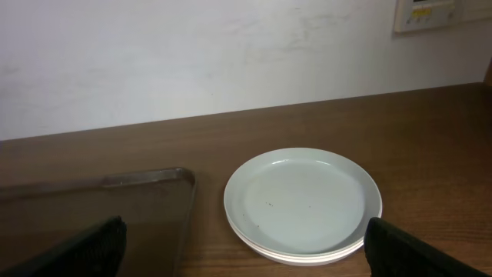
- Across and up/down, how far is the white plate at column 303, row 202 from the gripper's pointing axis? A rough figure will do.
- Right 8 cm, down 14 cm
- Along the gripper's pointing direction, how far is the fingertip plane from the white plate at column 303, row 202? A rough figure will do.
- 18 cm
